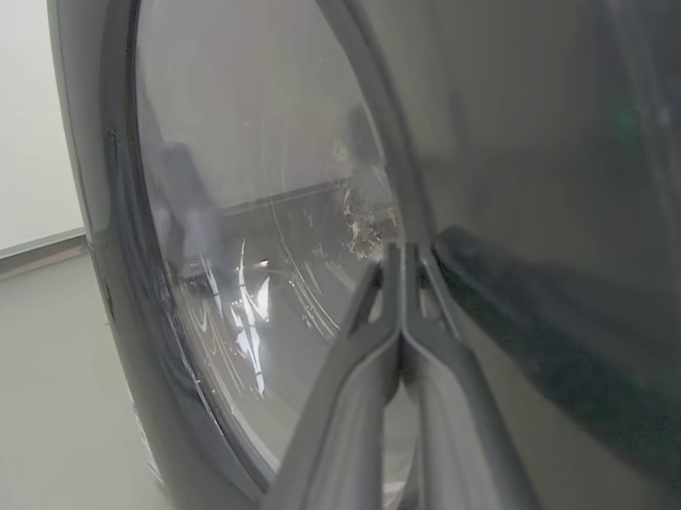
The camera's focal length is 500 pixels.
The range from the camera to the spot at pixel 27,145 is 1.031 metres.
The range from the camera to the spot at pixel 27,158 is 1.031 metres.
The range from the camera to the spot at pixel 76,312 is 0.997 metres.
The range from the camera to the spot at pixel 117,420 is 0.730 metres.
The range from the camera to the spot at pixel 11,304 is 1.018 metres.
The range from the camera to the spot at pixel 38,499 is 0.614 metres.
